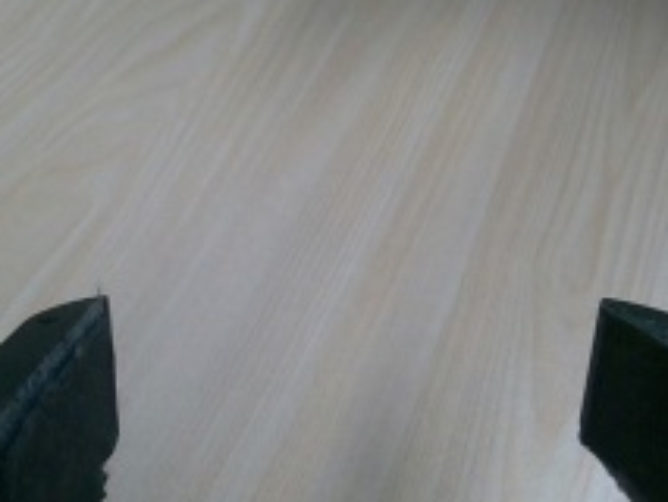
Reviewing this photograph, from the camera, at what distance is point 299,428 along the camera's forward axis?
186 millimetres

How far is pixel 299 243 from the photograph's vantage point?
0.747 feet

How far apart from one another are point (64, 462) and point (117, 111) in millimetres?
206

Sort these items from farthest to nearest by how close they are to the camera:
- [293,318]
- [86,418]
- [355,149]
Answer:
1. [355,149]
2. [293,318]
3. [86,418]

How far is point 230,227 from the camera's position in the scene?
22.9cm

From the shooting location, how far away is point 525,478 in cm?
18.3

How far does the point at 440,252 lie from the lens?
230mm

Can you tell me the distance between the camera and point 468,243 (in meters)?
0.234

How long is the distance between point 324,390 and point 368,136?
0.356 ft

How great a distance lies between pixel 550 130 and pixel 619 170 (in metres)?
0.030

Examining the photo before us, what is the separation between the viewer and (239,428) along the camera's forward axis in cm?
18.5

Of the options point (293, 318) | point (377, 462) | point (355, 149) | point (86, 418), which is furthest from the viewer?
point (355, 149)

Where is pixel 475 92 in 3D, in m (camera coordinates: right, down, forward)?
(0.056, -0.063, 0.283)

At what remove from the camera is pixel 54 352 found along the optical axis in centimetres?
7.9

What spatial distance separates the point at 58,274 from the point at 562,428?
15.9 cm

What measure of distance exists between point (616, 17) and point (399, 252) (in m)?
0.178

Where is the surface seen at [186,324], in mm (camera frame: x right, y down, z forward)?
(-45, 23, 204)

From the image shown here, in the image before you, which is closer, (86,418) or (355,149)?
(86,418)

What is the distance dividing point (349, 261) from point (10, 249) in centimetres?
11.1

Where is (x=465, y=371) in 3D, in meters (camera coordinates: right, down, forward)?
(0.039, 0.036, 0.202)

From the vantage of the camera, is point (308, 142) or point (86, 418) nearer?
point (86, 418)

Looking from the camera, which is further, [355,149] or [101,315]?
[355,149]

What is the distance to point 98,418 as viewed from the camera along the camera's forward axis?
88 millimetres
